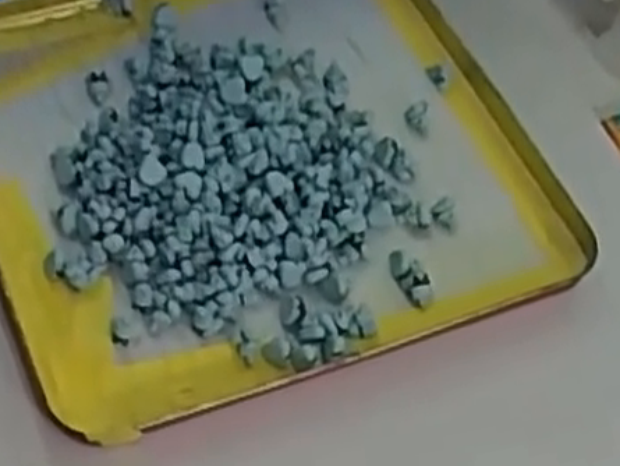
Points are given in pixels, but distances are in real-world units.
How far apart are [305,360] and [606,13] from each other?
262 millimetres

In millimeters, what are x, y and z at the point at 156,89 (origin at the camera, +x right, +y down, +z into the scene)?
(-72, -66, 512)

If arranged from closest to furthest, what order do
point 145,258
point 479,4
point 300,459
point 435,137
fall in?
point 300,459, point 145,258, point 435,137, point 479,4

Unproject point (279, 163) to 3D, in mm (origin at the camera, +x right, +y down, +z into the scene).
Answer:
(-14, -30, 477)

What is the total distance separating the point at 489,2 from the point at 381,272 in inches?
8.96

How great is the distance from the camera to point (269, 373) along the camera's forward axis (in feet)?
1.395

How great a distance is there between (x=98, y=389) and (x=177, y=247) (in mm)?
72

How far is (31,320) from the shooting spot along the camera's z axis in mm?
430

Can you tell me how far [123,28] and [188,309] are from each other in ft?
0.596

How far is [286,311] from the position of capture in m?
0.444

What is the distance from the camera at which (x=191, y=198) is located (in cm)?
45.9

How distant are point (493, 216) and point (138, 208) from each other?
156mm

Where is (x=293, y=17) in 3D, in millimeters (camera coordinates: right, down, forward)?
(-9, -107, 554)

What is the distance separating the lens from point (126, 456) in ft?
1.321

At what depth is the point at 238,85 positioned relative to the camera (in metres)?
0.498

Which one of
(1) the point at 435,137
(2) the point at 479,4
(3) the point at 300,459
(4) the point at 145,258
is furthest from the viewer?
(2) the point at 479,4

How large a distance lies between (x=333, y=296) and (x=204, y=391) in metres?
0.068

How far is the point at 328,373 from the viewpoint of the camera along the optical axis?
1.395 feet

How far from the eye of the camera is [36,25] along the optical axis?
0.560 m

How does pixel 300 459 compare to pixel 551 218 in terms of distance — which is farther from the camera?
pixel 551 218

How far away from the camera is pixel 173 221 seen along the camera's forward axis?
45.5 cm

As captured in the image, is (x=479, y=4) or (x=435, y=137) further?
(x=479, y=4)

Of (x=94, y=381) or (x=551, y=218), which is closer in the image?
(x=94, y=381)
